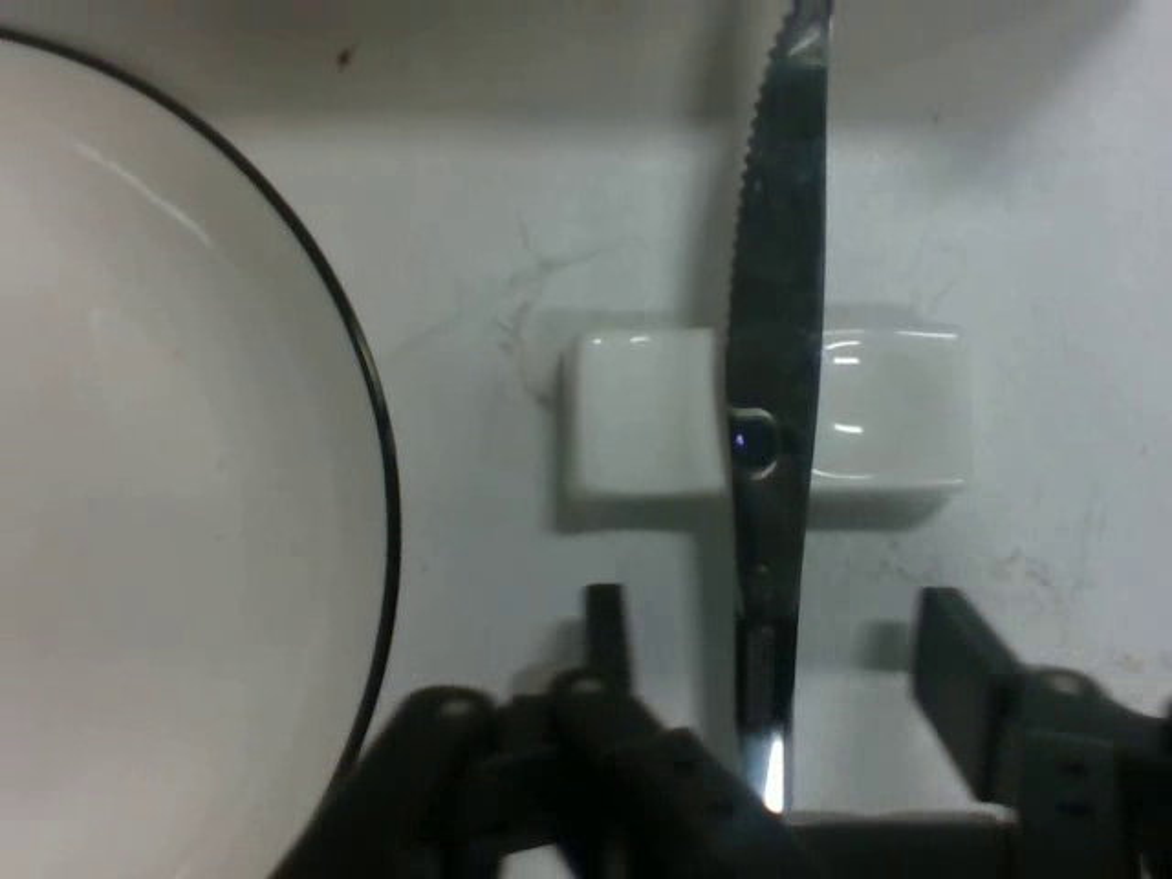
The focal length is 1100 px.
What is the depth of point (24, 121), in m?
0.198
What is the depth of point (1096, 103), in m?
0.215
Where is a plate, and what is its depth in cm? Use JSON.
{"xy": [202, 489], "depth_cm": 20.1}
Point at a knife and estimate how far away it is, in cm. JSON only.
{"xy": [779, 255], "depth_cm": 19.5}
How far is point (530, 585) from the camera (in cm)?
20.2
